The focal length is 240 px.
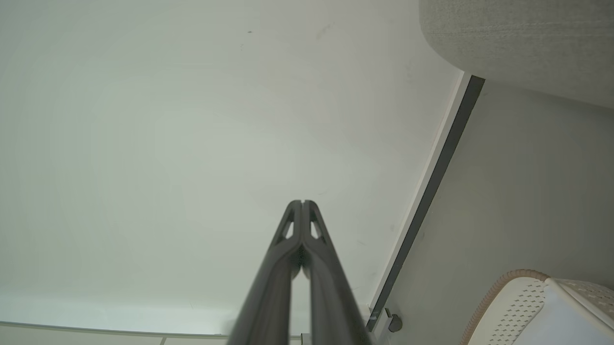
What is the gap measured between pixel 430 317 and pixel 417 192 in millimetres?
410

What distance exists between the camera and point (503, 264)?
0.511 meters

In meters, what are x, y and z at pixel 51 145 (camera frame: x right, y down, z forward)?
(-0.702, -0.076, 0.624)

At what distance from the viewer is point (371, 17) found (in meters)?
0.542

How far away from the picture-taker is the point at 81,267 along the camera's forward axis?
2.745 feet

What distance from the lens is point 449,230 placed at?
0.695 metres

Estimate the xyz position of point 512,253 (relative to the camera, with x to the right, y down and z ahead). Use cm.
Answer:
(45.1, 17.7, 49.6)

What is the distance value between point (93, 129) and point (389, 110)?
2.561 feet

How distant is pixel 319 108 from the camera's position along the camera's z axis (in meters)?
0.625

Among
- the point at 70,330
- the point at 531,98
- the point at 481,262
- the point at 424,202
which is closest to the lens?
the point at 531,98

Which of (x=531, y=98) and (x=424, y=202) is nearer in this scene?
(x=531, y=98)

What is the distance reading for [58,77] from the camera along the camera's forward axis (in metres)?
0.554

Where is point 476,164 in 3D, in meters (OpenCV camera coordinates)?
(0.448, -0.021, 0.625)

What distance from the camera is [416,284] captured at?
81.9 cm

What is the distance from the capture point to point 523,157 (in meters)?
0.501

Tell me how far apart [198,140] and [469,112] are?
735 mm

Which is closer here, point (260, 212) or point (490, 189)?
point (490, 189)

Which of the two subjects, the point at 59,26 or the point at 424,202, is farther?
the point at 424,202

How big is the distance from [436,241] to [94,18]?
1.064m

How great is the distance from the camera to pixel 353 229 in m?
0.817

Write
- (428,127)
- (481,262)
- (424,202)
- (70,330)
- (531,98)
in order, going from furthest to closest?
(70,330) > (424,202) > (428,127) > (481,262) > (531,98)

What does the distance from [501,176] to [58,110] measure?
1.106 meters

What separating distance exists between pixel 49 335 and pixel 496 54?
66.22 inches
